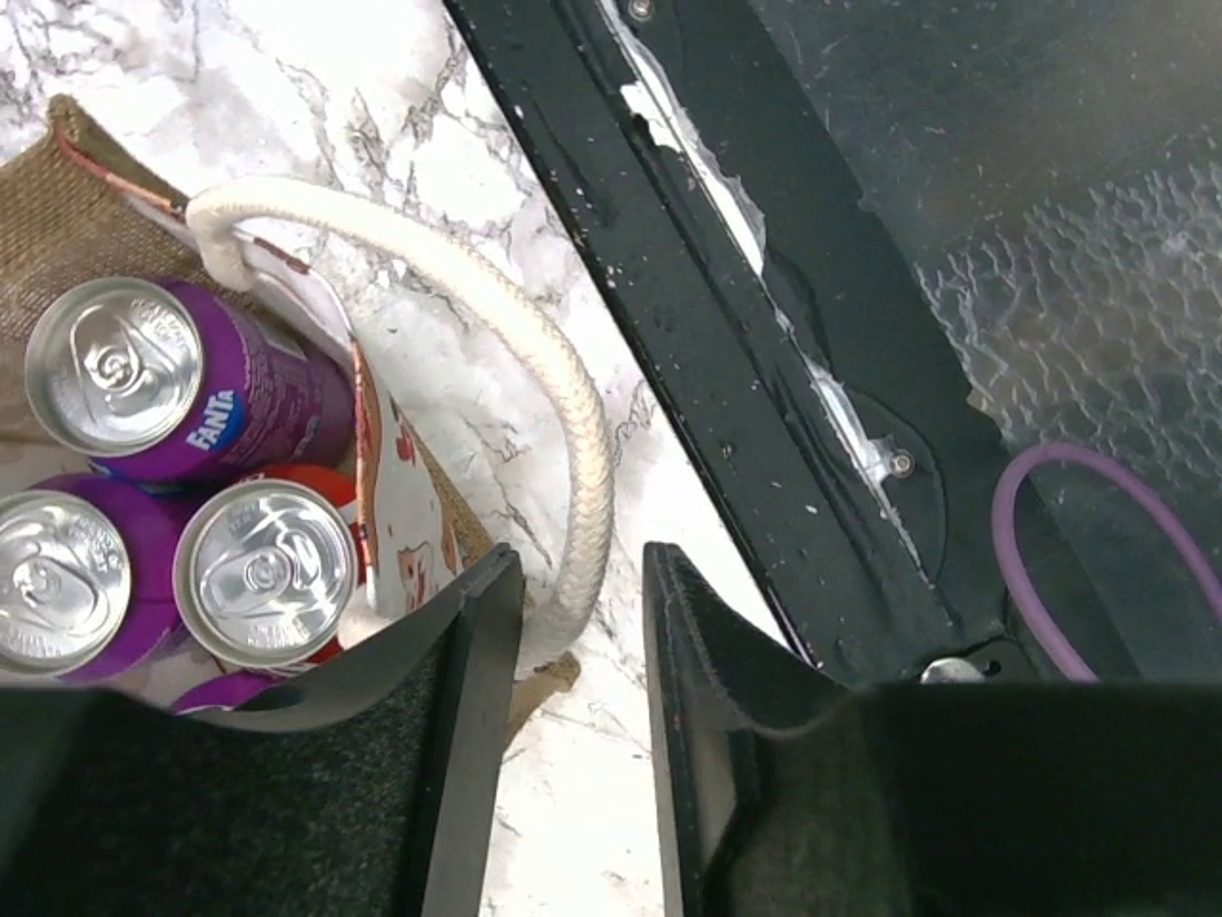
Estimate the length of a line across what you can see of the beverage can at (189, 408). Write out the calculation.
True size ≈ 6.1 cm
Edge pixels: (189, 283), (189, 480)
Size in pixels = 480 − 283 = 197 px
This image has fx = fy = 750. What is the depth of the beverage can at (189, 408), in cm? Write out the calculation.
Distance = focal length × true size / size in pixels = 750 × 6.1 / 197 = 23.2 cm
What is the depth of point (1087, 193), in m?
0.340
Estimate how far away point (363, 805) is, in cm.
6.1
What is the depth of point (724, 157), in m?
0.341
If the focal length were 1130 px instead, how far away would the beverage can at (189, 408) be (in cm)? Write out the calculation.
Distance = focal length × true size / size in pixels = 1130 × 6.1 / 197 = 35.0 cm
